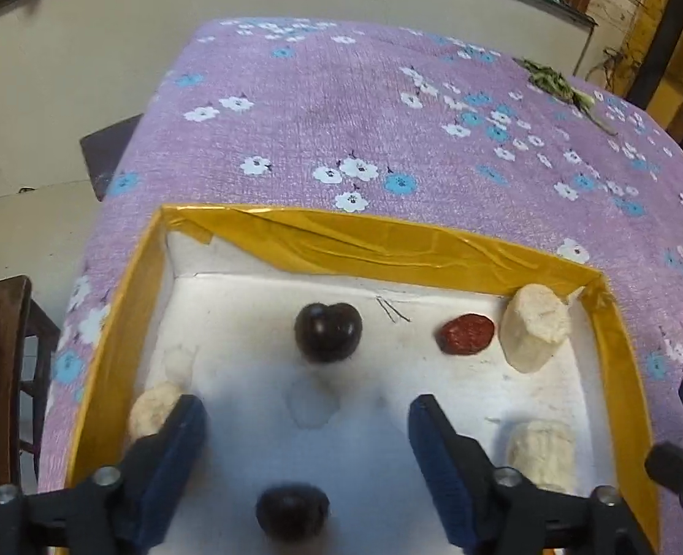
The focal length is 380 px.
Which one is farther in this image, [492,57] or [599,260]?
[492,57]

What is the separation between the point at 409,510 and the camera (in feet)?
0.411

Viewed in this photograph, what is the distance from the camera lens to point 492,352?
17.5 cm

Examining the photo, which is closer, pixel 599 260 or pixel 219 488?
pixel 219 488

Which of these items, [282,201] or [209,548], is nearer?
[209,548]

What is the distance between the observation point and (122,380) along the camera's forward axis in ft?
0.367

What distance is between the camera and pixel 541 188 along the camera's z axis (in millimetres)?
276

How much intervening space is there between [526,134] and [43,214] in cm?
151.7

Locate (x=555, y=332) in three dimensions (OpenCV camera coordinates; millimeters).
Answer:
(101, 24, 156)

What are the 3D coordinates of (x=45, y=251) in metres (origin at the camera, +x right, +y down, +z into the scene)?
(-1.007, -0.110, 1.002)

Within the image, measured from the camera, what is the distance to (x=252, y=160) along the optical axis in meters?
0.235

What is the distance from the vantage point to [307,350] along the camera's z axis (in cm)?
14.7

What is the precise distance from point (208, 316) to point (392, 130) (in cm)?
20.7

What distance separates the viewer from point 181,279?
0.538ft

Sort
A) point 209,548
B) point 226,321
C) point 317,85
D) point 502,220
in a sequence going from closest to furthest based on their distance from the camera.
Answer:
point 209,548 < point 226,321 < point 502,220 < point 317,85

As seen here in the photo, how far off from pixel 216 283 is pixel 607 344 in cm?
20.2

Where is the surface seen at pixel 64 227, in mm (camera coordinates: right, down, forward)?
(-976, -198, 1068)

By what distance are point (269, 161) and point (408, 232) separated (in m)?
0.123

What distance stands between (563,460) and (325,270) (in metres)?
0.133

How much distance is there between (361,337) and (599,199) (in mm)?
279

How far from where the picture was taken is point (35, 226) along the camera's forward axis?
1.053 metres

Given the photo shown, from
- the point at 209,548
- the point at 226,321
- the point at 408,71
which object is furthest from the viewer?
the point at 408,71

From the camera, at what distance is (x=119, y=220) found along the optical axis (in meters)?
0.188
